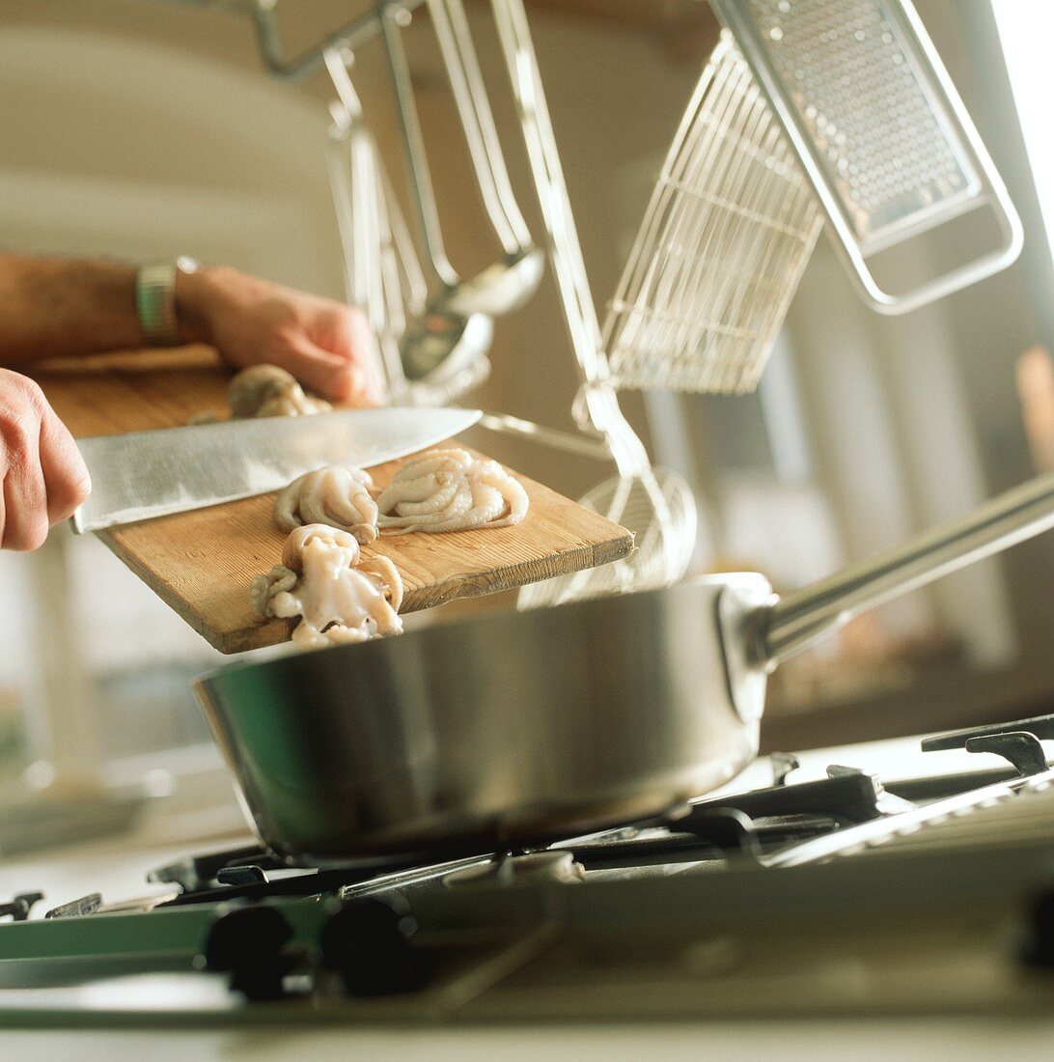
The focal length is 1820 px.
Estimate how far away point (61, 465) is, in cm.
89.5
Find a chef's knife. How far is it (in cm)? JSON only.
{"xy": [242, 459], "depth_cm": 98.1}
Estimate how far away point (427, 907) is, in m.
0.694
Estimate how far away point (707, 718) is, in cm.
75.0
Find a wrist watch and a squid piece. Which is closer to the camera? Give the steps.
Wrist watch: at (160, 299), depth ~ 113.7 cm
Squid piece: at (330, 590), depth ~ 82.4 cm
Depths: 82.4 < 113.7
Answer: squid piece
